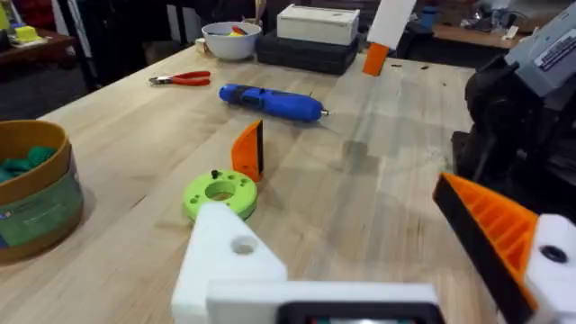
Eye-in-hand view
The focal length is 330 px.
the blue screwdriver at column 269, row 102 depth estimate (mm): 588
line length the bare white holder at column 236, row 256 to the blue screwdriver at column 269, row 102 (mm): 487
3D distance between point column 322, row 162 and the white bowl at column 232, row 38 (mm): 455
camera-to-white bowl at column 232, row 38 distance (mm): 783
